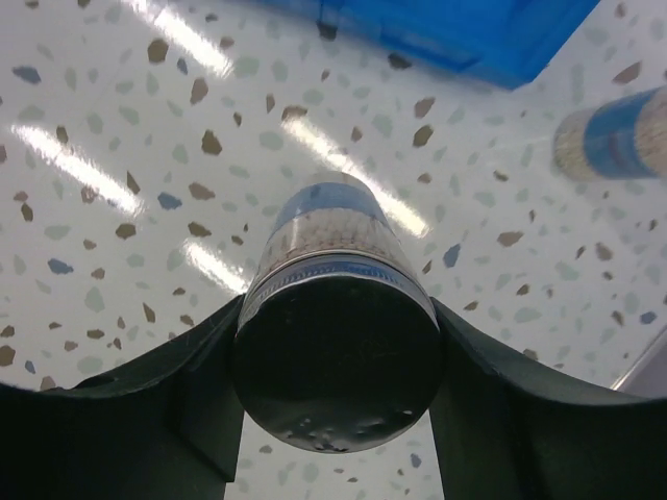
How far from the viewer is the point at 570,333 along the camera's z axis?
0.37 m

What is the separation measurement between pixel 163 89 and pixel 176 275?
14.6cm

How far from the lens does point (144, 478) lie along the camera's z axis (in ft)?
0.23

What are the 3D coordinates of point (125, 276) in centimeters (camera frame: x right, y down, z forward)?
(-17.6, 1.6, 33.1)

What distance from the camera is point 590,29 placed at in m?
0.33

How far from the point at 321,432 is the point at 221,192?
0.831 feet

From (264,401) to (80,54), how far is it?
1.057 ft

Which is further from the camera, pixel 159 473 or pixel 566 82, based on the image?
pixel 566 82

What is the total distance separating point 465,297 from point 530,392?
309 mm

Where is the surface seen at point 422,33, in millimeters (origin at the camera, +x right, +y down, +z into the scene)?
(54, -148, 269)

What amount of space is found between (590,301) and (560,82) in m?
0.19

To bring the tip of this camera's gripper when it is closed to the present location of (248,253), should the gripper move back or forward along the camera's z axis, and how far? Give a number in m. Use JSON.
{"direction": "forward", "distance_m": 0.188}

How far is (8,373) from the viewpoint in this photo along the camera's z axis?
1.097 ft

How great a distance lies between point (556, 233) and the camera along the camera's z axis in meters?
0.36

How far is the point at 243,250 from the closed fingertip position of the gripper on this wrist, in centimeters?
20.4

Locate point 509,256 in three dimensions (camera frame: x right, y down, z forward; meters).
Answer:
(0.146, 0.000, 0.357)

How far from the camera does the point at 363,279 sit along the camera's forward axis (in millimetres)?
102

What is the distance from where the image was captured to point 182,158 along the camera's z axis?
0.32 m

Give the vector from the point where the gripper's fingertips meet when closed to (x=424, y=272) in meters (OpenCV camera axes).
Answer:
(0.072, -0.004, 0.203)

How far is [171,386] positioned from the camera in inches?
3.05

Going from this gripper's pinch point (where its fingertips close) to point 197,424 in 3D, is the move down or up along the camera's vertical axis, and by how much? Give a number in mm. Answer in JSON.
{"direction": "down", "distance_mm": 19}

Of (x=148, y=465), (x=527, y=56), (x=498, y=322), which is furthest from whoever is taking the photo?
(x=498, y=322)

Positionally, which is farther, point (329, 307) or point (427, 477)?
point (427, 477)

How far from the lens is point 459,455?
0.314 ft

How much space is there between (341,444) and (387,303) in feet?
0.14

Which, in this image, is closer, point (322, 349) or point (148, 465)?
point (148, 465)

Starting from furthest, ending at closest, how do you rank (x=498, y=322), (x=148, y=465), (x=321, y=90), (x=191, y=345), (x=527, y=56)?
(x=498, y=322) > (x=321, y=90) > (x=527, y=56) > (x=191, y=345) > (x=148, y=465)
